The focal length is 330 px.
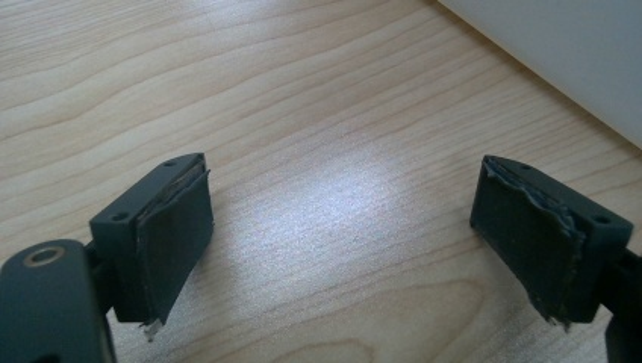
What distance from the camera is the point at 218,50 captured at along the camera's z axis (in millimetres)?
156

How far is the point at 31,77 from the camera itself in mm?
147

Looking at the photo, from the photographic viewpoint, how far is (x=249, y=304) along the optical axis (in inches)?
4.33

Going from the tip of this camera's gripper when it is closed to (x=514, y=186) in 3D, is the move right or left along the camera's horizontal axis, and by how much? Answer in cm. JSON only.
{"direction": "right", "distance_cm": 4.0}

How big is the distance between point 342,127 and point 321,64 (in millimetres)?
36

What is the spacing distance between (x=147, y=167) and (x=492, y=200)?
0.408 ft

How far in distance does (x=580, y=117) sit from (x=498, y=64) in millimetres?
43

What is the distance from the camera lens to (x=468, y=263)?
0.384 feet

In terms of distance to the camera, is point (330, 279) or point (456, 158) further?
point (456, 158)

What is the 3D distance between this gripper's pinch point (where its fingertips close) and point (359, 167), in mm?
23

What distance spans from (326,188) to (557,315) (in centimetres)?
8.0

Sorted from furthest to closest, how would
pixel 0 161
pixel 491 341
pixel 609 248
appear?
pixel 0 161, pixel 491 341, pixel 609 248

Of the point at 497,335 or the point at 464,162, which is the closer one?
the point at 497,335

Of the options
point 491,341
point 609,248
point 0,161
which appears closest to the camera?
point 609,248

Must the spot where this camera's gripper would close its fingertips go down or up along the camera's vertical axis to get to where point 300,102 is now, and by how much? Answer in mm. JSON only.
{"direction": "up", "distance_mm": 37}

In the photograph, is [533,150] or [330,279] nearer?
[330,279]

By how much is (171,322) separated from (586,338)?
0.417 ft

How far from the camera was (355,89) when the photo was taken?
148 mm

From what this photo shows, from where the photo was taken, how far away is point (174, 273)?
7.9cm

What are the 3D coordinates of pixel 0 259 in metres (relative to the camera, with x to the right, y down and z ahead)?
(-0.112, 0.027, 0.114)

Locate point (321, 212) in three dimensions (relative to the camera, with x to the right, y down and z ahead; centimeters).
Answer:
(0.0, 1.2, 12.4)

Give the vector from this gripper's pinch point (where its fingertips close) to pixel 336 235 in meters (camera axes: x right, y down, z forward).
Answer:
(-0.004, 0.018, 0.009)

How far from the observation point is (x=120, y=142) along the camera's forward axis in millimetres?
135

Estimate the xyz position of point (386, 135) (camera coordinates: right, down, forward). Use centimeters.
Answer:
(2.8, -2.0, 13.9)

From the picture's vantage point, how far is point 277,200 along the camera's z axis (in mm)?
126

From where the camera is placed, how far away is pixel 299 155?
0.134 m

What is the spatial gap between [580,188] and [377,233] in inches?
3.36
